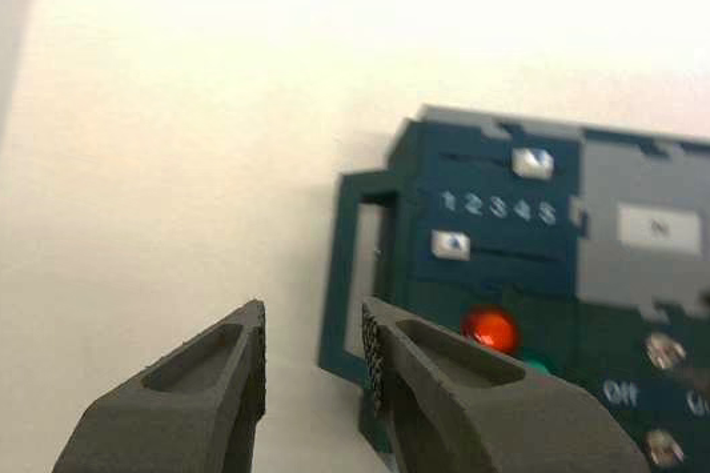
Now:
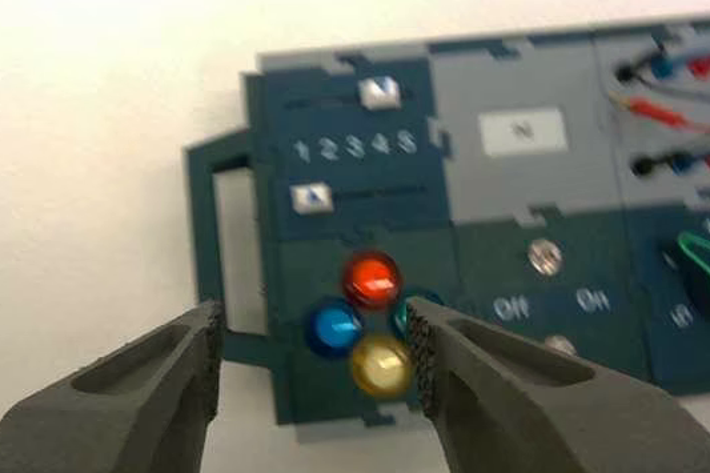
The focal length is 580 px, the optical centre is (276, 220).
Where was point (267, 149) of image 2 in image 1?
[416, 191]
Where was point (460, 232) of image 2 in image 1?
[583, 309]
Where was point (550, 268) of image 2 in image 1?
[666, 363]
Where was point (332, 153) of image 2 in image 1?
[476, 209]
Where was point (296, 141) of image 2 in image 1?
[444, 190]
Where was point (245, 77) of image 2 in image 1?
[409, 123]
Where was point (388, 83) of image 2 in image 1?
[543, 156]
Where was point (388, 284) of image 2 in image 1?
[506, 342]
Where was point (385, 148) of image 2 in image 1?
[526, 215]
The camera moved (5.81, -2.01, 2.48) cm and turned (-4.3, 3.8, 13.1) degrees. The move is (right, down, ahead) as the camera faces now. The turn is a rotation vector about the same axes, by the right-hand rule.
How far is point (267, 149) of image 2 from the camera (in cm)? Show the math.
Match in image 1: (416, 191)
Lens distortion: small
Corrected for the turn = (416, 191) rotated by (4.3, -3.8, -13.1) degrees = (362, 122)
Parallax in x = 362 − 267 = 95 px
Pixels from centre = 362 − 276 = 86 px
Depth = (focal length × move right − pixels from centre × move ahead) / parallax = (580 × 5.81 − 86 × 2.48) / 95 = (3369.8 − 213.28) / 95 = 3156.52 / 95 = 33.2 cm
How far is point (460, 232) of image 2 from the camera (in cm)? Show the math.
Match in image 1: (583, 309)
Lens distortion: small
Corrected for the turn = (583, 309) rotated by (4.3, -3.8, -13.1) degrees = (541, 198)
Parallax in x = 541 − 460 = 81 px
Pixels from centre = 541 − 276 = 265 px
Depth = (focal length × move right − pixels from centre × move ahead) / parallax = (580 × 5.81 − 265 × 2.48) / 81 = (3369.8 − 657.2) / 81 = 2712.6 / 81 = 33.5 cm
